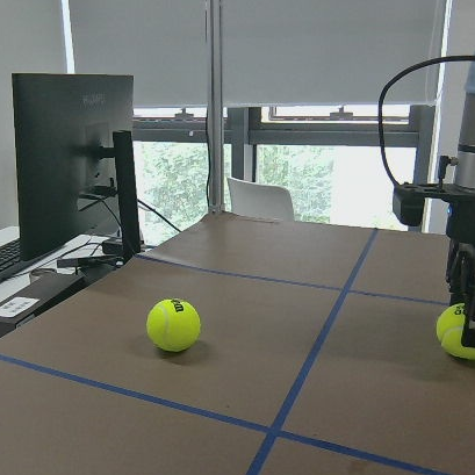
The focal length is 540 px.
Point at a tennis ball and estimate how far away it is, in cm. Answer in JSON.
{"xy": [174, 325], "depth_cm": 67.1}
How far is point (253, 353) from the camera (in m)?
0.684
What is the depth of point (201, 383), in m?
0.619
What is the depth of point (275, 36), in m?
2.418
